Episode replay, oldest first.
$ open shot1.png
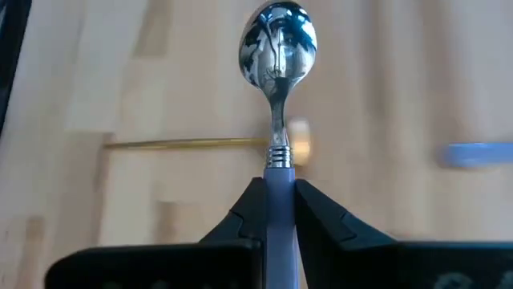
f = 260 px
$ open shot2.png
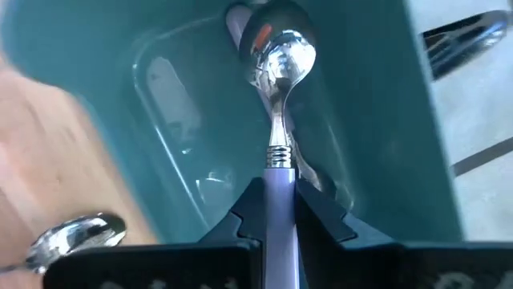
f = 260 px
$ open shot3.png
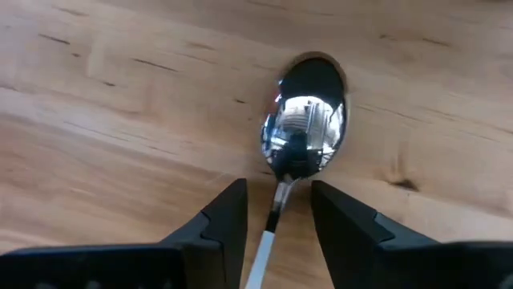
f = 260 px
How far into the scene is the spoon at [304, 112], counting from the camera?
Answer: About 3.9 in.
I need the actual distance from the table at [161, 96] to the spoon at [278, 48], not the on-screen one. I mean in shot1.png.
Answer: About 6.2 in.
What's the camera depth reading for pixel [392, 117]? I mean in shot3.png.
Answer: About 4.2 in.
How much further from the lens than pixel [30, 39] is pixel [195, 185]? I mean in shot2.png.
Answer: About 3.5 in.
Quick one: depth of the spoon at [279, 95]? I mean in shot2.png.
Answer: About 4.1 in.
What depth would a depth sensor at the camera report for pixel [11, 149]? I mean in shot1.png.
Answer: About 8.4 in.
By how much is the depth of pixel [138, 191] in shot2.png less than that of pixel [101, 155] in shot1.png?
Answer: 1.6 in.
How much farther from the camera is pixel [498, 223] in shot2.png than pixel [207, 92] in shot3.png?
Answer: 4.8 in.
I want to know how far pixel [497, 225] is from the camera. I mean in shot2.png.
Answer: About 9.1 in.
